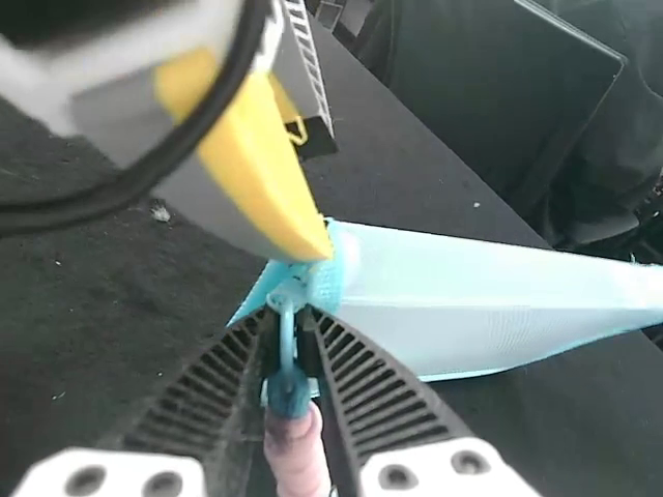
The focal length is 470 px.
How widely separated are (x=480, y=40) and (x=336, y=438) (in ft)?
2.215

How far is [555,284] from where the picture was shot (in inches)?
8.04

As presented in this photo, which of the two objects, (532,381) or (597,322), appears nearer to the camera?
(597,322)

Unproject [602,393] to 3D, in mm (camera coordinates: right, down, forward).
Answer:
(198, 108, 337)

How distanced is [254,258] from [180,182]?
8.15 inches

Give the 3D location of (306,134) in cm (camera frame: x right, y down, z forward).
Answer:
(-0.6, -3.4, 14.8)

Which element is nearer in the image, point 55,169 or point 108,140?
point 108,140

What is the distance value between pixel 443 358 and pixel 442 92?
60.6 centimetres

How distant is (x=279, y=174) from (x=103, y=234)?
201 millimetres

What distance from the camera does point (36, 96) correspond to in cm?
6.8

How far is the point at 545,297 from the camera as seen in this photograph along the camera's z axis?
0.197 metres

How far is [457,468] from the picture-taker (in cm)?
7.6

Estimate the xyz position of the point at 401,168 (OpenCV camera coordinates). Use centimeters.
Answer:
(7.0, -6.9, 43.7)

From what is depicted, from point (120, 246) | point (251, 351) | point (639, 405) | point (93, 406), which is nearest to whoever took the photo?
point (251, 351)

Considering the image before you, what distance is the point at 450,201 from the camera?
433mm

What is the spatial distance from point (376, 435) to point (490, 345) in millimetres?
138

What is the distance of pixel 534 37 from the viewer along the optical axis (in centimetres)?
60.3

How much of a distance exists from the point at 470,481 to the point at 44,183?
26.8 cm

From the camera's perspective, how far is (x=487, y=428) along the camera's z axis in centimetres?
27.5

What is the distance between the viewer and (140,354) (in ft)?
0.720

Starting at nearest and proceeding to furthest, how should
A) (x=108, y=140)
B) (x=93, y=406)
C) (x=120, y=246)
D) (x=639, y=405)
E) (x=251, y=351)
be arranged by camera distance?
(x=108, y=140)
(x=251, y=351)
(x=93, y=406)
(x=120, y=246)
(x=639, y=405)

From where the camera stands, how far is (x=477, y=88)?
0.687m

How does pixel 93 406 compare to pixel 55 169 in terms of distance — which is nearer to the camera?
pixel 93 406
